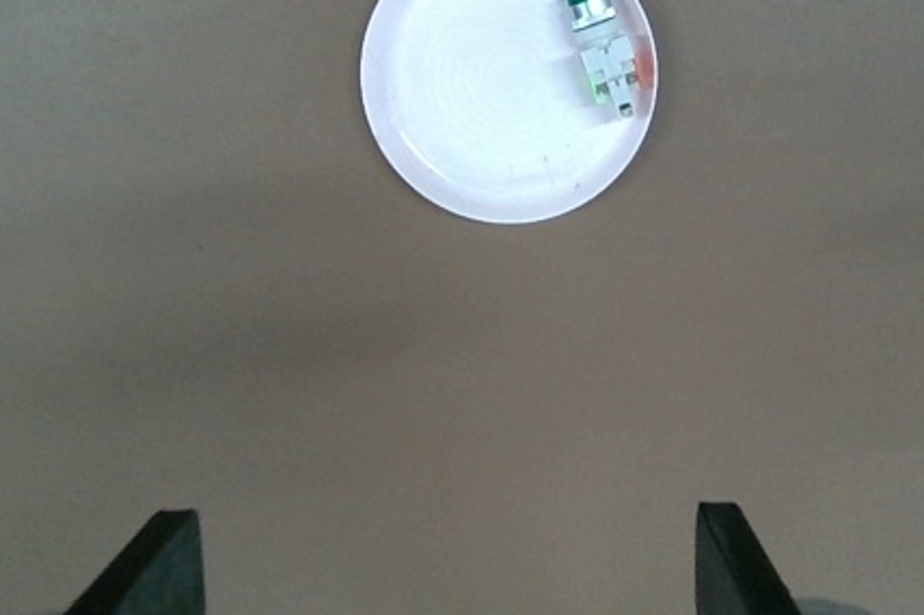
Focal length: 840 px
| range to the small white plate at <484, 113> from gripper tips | 39.6 cm |
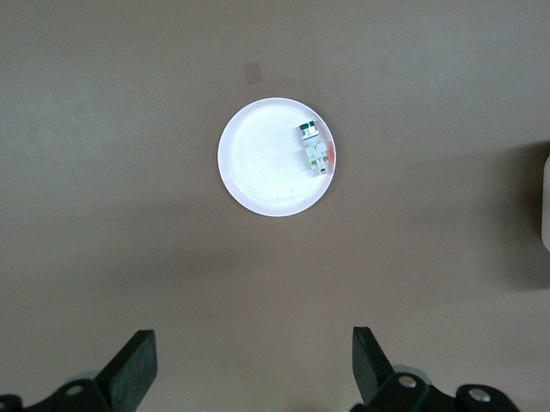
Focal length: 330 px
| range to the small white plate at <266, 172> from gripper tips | 39.6 cm |
